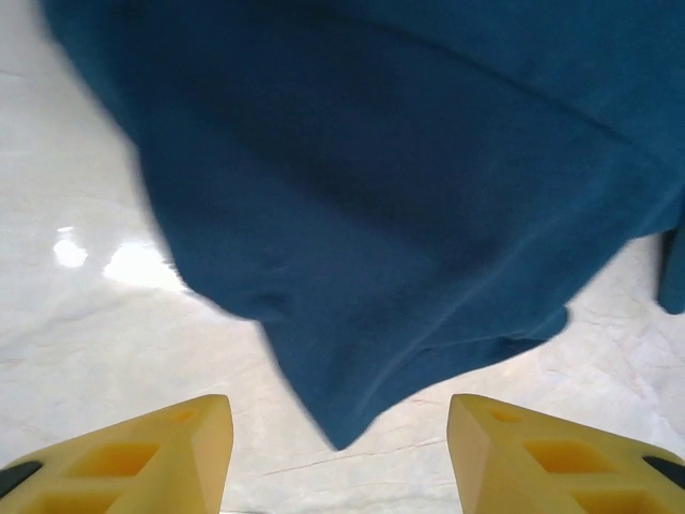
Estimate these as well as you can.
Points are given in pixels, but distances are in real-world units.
point (651, 386) distance from point (37, 135)	35.1 cm
point (336, 290) distance from point (139, 74)	10.4 cm
point (217, 259) distance from point (60, 314)	6.5 cm
depth of point (139, 74)	13.3 cm
point (651, 386) z-depth	26.8 cm
closest to lens, point (37, 135) or point (336, 290)	Point (37, 135)
